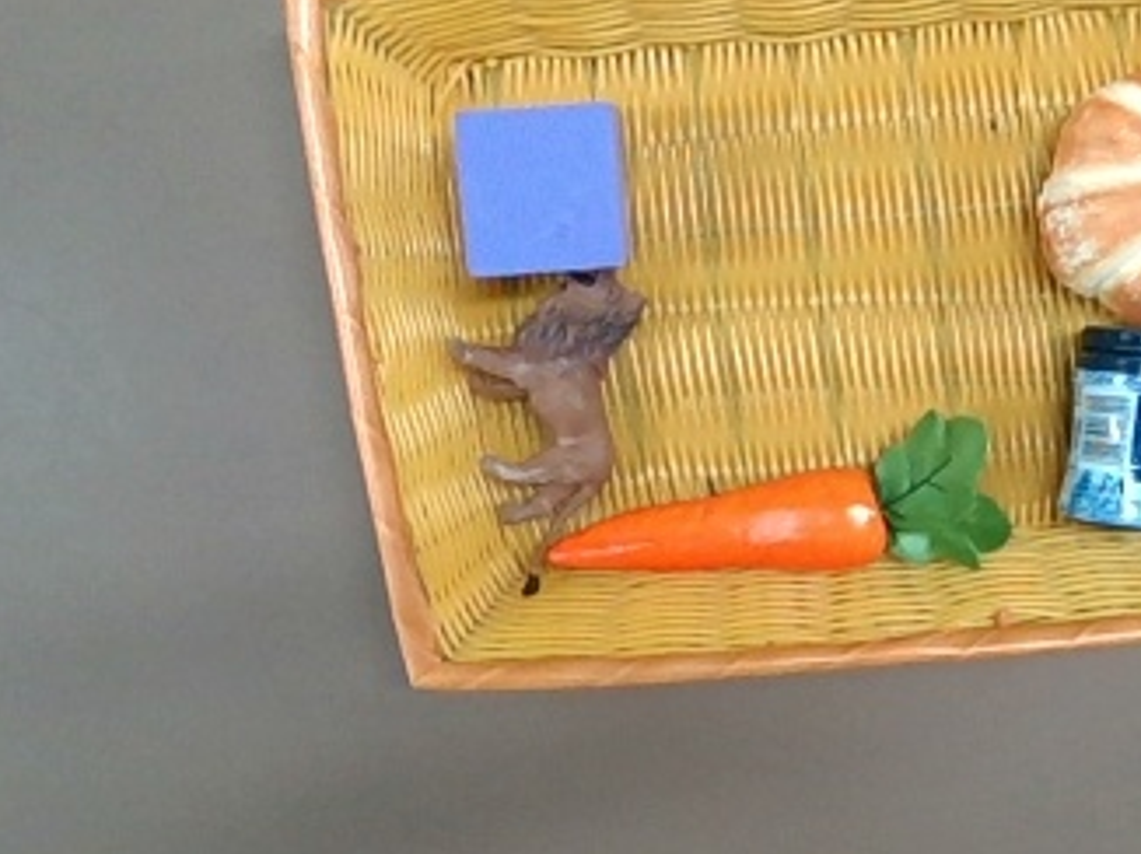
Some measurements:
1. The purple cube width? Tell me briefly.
roughly 60 millimetres
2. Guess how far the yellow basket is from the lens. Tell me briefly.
Around 554 millimetres.
